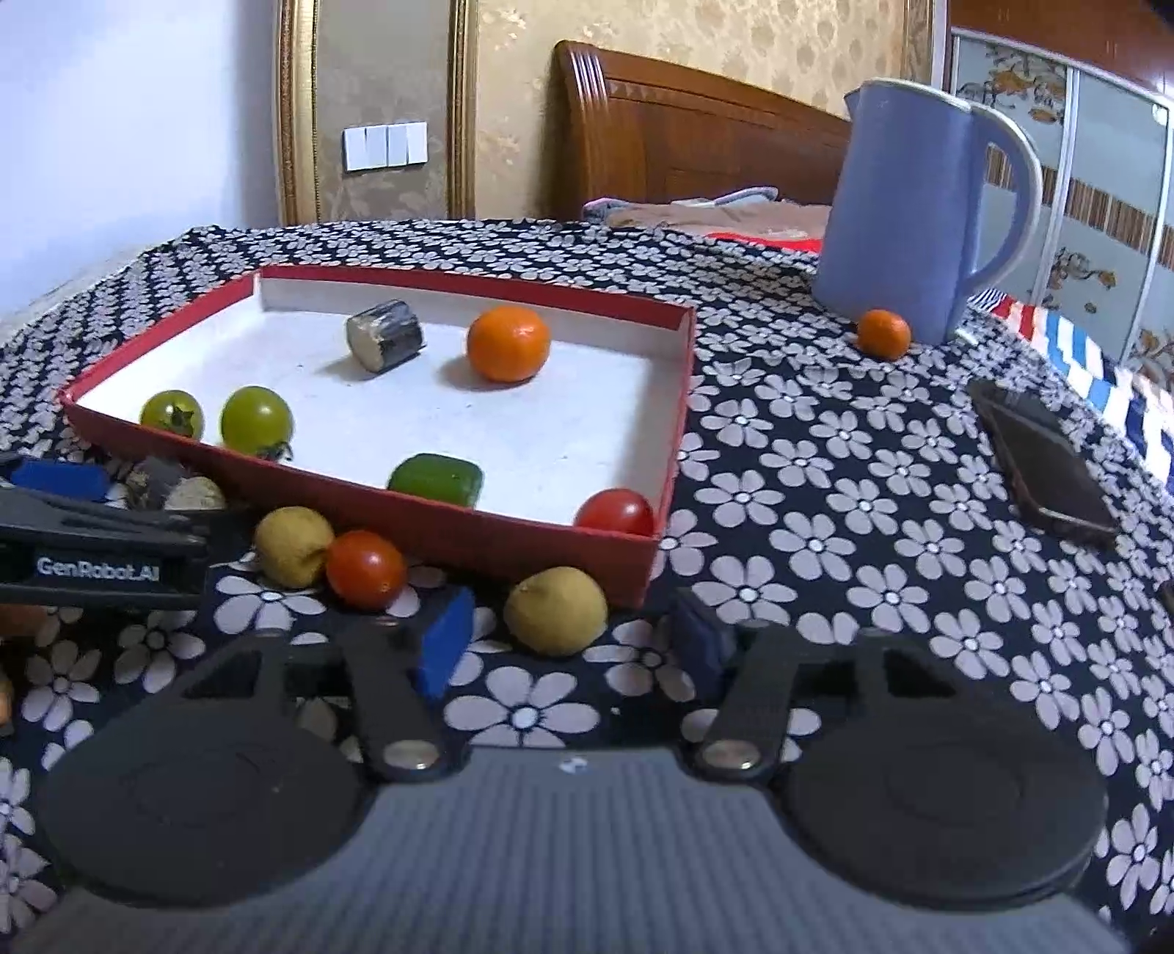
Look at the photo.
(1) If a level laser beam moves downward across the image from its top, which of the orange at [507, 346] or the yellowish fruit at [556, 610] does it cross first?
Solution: The orange
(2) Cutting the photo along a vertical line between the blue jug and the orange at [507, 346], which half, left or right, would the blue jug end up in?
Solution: Right
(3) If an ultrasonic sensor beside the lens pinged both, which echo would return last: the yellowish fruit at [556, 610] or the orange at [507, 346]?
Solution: The orange
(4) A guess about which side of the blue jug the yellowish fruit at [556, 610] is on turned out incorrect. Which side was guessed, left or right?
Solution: Right
